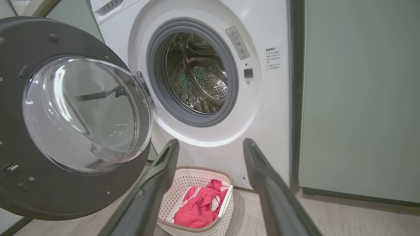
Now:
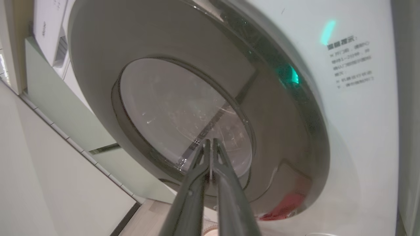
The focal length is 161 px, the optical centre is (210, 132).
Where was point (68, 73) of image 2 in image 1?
[105, 21]
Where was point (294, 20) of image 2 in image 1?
[255, 34]
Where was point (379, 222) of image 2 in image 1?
[281, 158]
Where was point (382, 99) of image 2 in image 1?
[283, 78]
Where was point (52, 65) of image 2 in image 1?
[94, 11]
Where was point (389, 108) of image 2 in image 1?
[285, 82]
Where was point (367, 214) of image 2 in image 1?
[276, 151]
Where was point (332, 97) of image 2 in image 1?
[264, 73]
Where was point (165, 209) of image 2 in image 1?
hidden
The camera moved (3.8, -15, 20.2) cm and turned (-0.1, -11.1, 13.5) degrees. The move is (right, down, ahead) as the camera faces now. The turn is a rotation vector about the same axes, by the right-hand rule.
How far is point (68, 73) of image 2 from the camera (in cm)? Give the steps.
In image 1: (105, 21)
Lens distortion: too large to triangulate
Depth ≈ 41.0 cm
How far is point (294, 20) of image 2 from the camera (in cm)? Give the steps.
In image 1: (255, 34)
Lens distortion: small
Corrected for the turn = (255, 34) rotated by (0.1, 11.1, -13.5) degrees = (264, 15)
Shift in x = 264 - 294 = -30 px
Pixels from centre = 264 - 210 = 54 px
Depth = (focal length · move right - pixels from centre · move ahead) / shift = (161 · 3.8 - 54 · 20.2) / (-30) = (611.8 - 1090.8) / (-30) = -479 / (-30) = 16.0 cm
